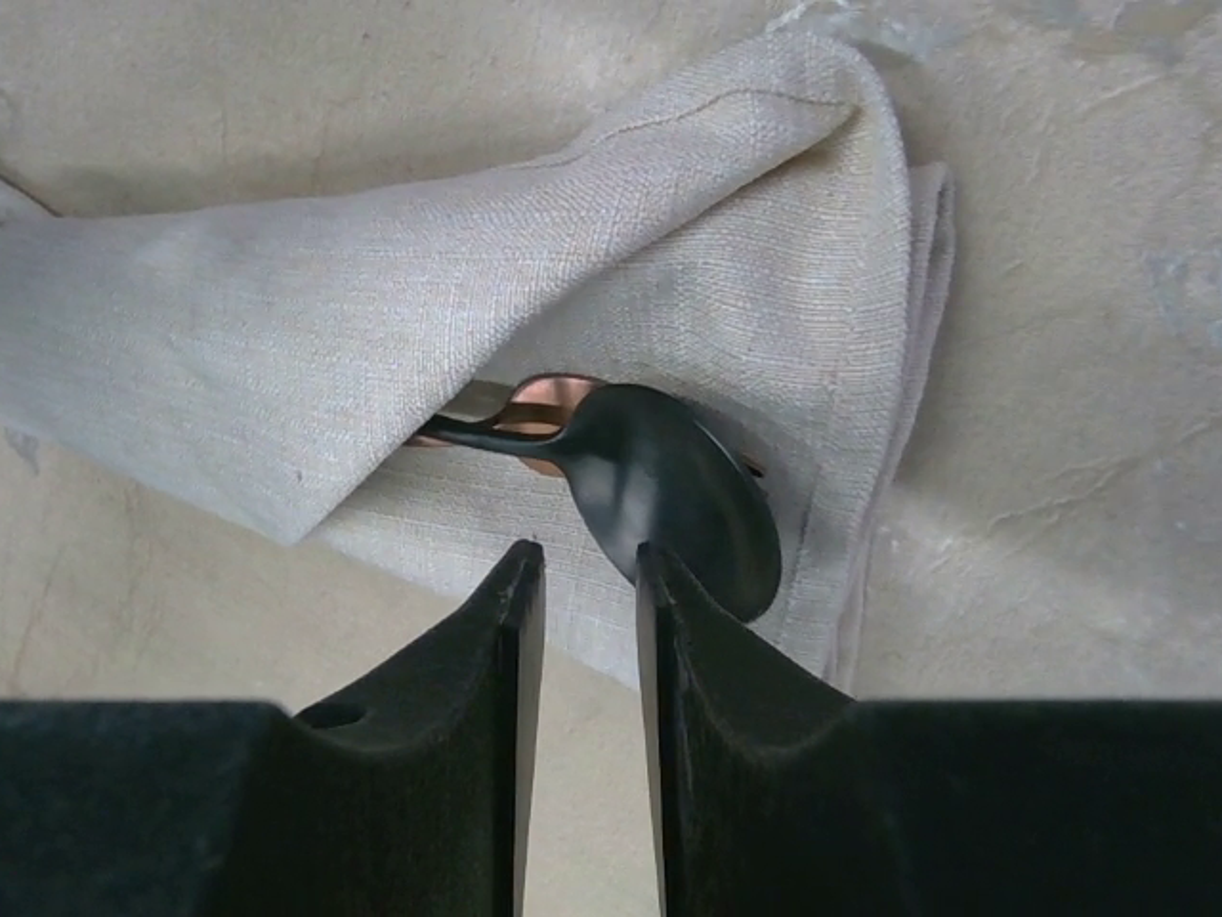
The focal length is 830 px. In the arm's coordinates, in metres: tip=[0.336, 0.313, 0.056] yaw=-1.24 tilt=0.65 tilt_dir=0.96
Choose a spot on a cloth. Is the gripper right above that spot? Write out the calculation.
Cloth: pixel (709, 256)
Where the gripper would land: (612, 532)
Error right in the picture ≈ 0.016 m
Error up in the picture ≈ 0.052 m
Picture right, in the arm's axes = (cos(yaw), sin(yaw)) = (cos(-1.24), sin(-1.24)) = (0.325, -0.946)
Picture up, in the arm's axes = (-sin(yaw), cos(yaw)) = (0.946, 0.325)
Move = error right × picture right + error up × picture up = 0.016 × (0.325, -0.946) + 0.052 × (0.946, 0.325) = (0.054, 0.002) m
Target = tip + move = (0.336, 0.313) + (0.054, 0.002) = (0.390, 0.315) m
Distance to move = √(0.054² + 0.002²) = 0.054 m
Lined up (within 0.02 m)? 0.054 ≥ 0.02, so no
